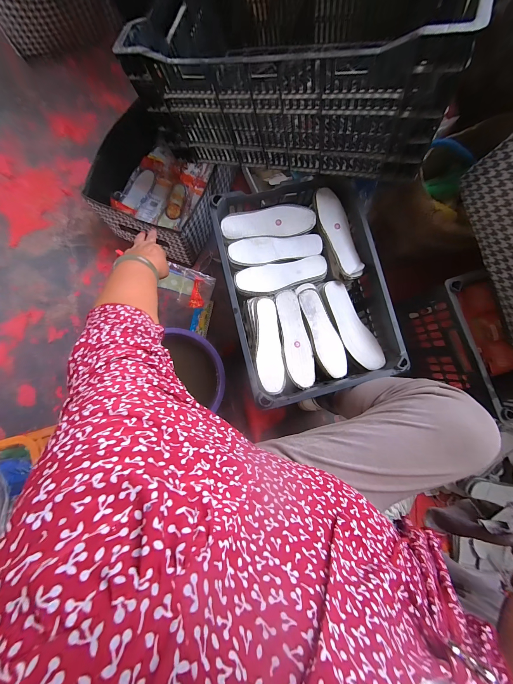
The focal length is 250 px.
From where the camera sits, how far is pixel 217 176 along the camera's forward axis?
0.693 metres

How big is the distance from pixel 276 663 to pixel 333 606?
0.052m

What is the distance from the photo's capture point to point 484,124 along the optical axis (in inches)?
23.63

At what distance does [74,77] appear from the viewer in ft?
2.970

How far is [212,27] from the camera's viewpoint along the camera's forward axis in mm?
663

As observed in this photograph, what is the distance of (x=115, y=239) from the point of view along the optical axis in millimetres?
831

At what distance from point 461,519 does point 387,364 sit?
292 mm

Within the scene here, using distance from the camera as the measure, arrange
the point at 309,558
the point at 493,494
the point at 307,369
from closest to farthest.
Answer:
the point at 309,558 → the point at 307,369 → the point at 493,494

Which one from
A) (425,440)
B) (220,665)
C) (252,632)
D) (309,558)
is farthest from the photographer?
(425,440)

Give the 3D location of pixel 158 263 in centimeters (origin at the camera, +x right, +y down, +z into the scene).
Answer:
(-18.9, -15.2, 47.7)

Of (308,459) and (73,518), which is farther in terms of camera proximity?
(308,459)

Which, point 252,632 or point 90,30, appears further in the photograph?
point 90,30

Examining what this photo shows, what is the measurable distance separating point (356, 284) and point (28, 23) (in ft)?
4.496

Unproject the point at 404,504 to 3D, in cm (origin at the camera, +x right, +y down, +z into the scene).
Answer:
(42.9, 47.0, 71.6)

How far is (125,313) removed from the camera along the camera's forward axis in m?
0.316

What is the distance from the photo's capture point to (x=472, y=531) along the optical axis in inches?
15.32

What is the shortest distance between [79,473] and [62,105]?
1.317 metres

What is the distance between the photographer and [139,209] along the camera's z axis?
30.48 inches

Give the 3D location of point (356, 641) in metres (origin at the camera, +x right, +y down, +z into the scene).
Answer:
(0.058, 0.173, 0.143)

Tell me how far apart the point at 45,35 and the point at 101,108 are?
27.3cm

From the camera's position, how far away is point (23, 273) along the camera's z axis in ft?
2.727

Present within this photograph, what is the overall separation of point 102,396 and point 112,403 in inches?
0.63
